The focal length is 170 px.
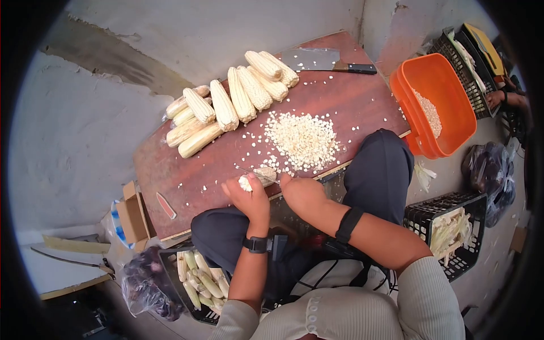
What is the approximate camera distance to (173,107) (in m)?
0.48

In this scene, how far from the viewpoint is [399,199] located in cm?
31.2

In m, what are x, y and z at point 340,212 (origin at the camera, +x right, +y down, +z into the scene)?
(0.124, 0.075, 0.293)

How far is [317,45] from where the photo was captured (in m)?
0.43

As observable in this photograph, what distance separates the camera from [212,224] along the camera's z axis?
37.3 centimetres

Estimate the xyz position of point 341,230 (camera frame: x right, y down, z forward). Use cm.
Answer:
(12.2, 10.3, 27.3)

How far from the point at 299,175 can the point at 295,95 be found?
0.22 meters

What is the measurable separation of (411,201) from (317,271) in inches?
24.00

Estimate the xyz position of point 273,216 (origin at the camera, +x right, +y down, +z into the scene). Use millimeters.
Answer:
(7, 202, 750)

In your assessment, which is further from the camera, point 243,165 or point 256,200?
point 243,165

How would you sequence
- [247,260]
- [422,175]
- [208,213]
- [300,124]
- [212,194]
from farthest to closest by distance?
[422,175]
[212,194]
[300,124]
[208,213]
[247,260]

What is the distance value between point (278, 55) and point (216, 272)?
89.7 centimetres

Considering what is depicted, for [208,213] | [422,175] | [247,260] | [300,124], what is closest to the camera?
[247,260]

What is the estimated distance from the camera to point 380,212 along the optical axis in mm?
315

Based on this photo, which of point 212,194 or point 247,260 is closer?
point 247,260

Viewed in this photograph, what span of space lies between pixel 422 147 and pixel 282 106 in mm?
452

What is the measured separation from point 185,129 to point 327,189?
22.90 inches

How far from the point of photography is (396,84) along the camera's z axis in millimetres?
364

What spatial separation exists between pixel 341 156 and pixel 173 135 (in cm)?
49.4

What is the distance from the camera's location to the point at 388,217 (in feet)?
1.03

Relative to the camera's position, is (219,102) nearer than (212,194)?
Yes

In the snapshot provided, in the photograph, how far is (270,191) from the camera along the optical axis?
0.47 m

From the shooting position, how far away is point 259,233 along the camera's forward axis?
1.148 ft
